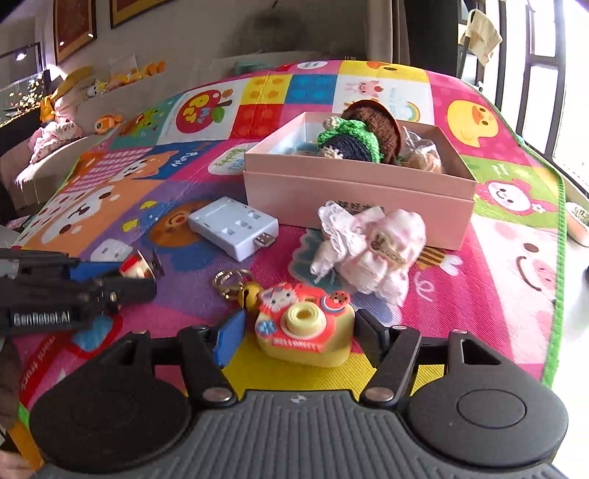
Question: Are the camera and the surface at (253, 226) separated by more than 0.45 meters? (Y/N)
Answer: N.

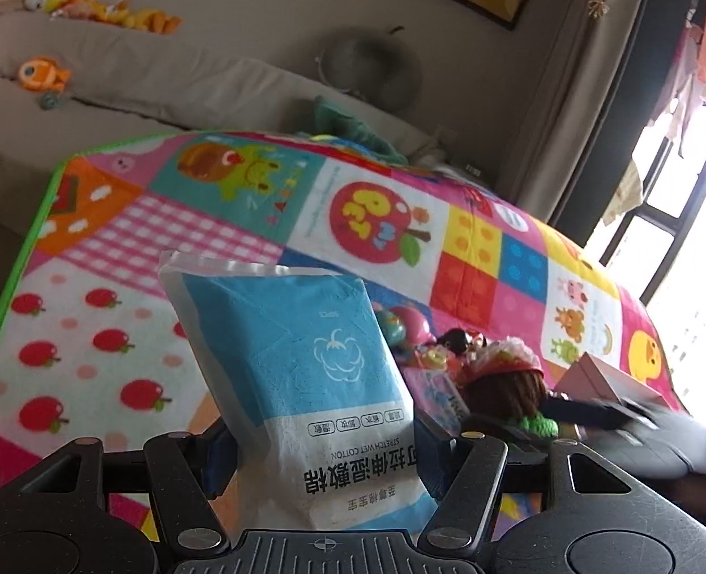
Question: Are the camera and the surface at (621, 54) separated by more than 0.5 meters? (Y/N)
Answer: Y.

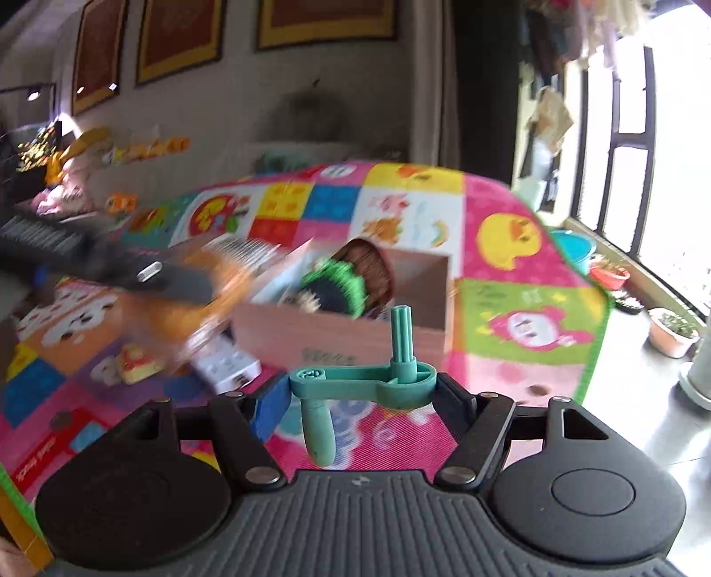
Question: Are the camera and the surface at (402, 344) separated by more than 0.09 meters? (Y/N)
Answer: Y.

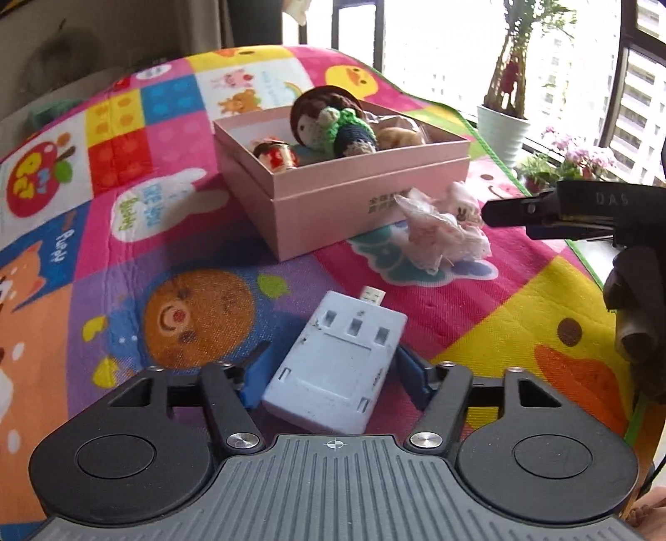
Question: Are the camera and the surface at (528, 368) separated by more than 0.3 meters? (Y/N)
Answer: N.

